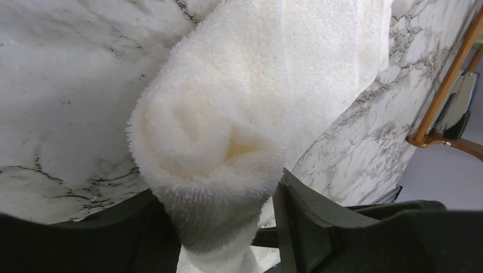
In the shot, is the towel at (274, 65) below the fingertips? No.
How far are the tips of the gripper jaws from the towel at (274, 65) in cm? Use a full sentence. The distance from the fingertips to the towel is 7.1 centimetres.
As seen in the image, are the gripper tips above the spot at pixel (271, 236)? Yes.
